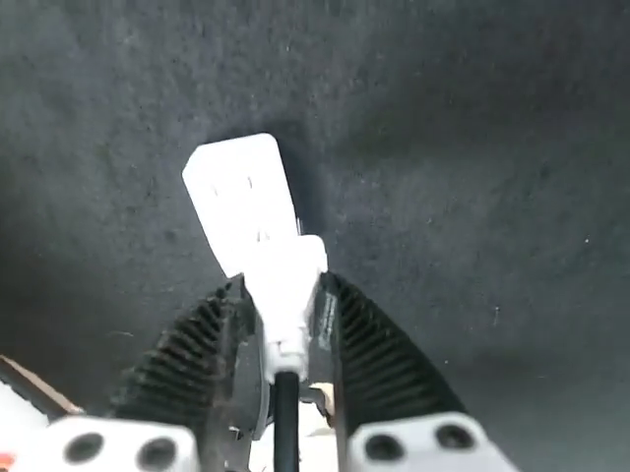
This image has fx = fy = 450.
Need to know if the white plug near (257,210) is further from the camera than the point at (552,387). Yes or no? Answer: No.
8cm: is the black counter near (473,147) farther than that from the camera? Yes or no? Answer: Yes.
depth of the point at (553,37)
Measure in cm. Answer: 13.1cm.
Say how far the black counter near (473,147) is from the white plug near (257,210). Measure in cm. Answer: 7.6cm.
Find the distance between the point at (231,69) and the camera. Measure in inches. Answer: 5.5in.
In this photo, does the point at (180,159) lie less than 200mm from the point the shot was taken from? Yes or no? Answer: Yes.
